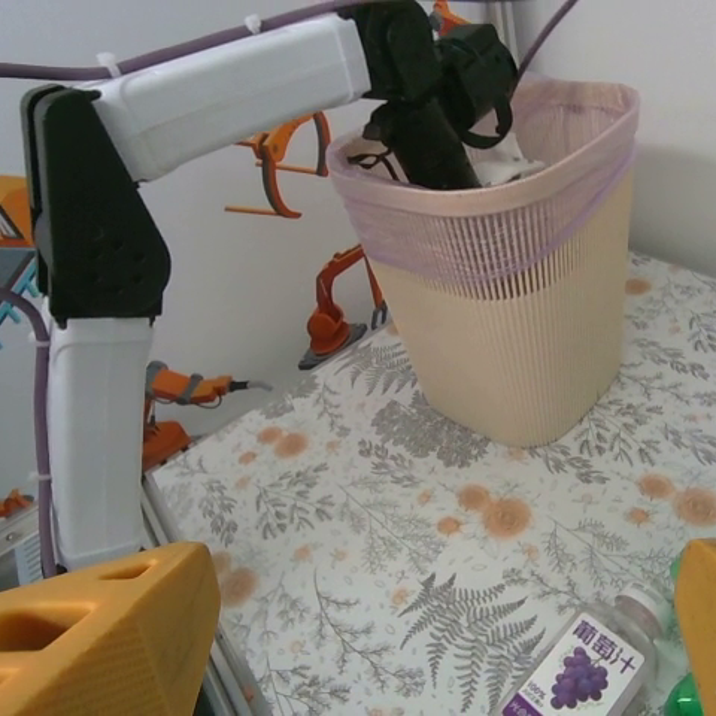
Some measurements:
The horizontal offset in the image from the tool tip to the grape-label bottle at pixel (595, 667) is 10 centimeters to the right.
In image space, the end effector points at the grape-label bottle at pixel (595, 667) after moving down.
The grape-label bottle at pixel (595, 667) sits 40 centimeters from the camera.
